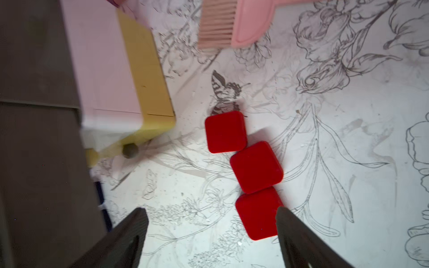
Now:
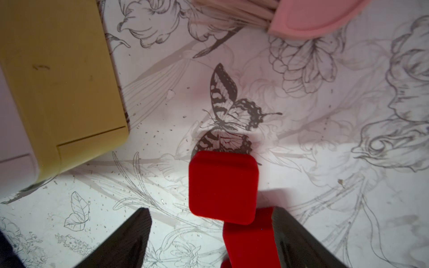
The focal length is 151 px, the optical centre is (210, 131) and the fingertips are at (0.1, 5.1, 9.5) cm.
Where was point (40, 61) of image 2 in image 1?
[143, 84]
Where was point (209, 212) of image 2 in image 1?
[219, 148]
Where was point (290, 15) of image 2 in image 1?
[238, 36]
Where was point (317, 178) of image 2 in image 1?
[282, 114]
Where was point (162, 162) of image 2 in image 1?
[193, 133]
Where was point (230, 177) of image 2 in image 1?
[226, 122]
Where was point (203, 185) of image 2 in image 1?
[213, 131]
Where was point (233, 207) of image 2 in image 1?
[231, 141]
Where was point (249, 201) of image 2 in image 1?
[240, 135]
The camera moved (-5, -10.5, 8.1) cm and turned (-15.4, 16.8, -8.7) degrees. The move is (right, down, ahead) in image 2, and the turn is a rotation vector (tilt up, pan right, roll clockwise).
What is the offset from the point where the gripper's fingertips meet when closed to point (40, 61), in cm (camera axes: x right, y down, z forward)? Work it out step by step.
Match in image 1: (143, 84)
Lens distortion: small
With the camera's turn undone = (143, 84) rotated by (15.4, -16.8, 8.7) degrees = (77, -2)
Shift in y = -2 − 61 = -63 px
Pixels from centre = -2 − 131 = -133 px
Depth = (focal length × move down − pixels from centre × move ahead) ÷ shift = (151 × (-10.5) − (-133) × 8.1) ÷ (-63) = (-1585.5 − (-1077.3)) ÷ (-63) = -508.2 ÷ (-63) = 8.1 cm
Right of the camera ≈ -9.2 cm
Down from the camera ≈ -3.5 cm
Offset = (right, down, depth) − fingertips = (-9.2, -3.5, 8.1) − (0.1, 5.1, 9.5) = (-9.3, -8.6, -1.4) cm
Between the fingers? no
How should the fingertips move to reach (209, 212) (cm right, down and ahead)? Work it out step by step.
Match in image 1: (219, 148)
Lens distortion: small
With the camera's turn undone = (219, 148) rotated by (15.4, -16.8, 8.7) degrees = (174, 105)
Shift in y = 105 − 212 = -107 px
Pixels from centre = 105 − 131 = -26 px
Depth = (focal length × move down − pixels from centre × move ahead) ÷ shift = (151 × (-10.5) − (-26) × 8.1) ÷ (-107) = (-1585.5 − (-210.6)) ÷ (-107) = -1374.9 ÷ (-107) = 12.8 cm
Right of the camera ≈ -0.1 cm
Down from the camera ≈ 6.4 cm
Offset = (right, down, depth) − fingertips = (-0.1, 6.4, 12.8) − (0.1, 5.1, 9.5) = (-0.2, 1.3, 3.3) cm
Between the fingers? no
